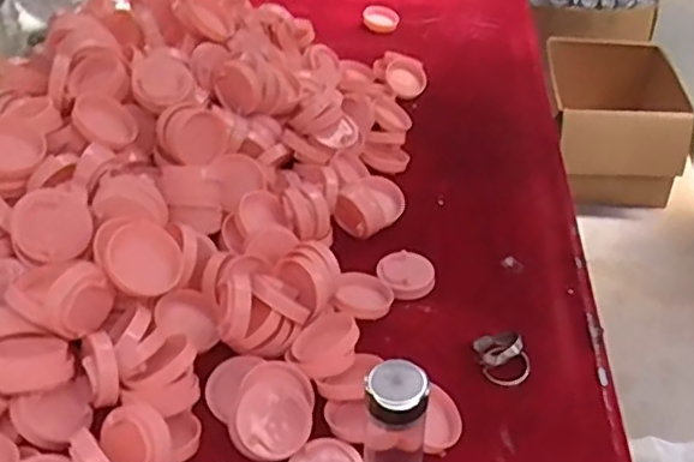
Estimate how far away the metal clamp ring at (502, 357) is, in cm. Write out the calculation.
Edges: (476, 359), (530, 360)
Actual size ≈ 7.8 cm
Size in the image = √((530 − 476)² + (360 − 359)²) = 54 px
Focal length ≈ 690 px
Depth = focal length × actual size ÷ size in the image = 690 × 7.8 ÷ 54 = 99.7 cm
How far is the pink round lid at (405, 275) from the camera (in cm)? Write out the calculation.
Edges: (376, 274), (435, 274)
Actual size ≈ 9.7 cm
Size in the image = 435 − 376 = 59 px
Depth = focal length × actual size ÷ size in the image = 690 × 9.7 ÷ 59 = 113.4 cm
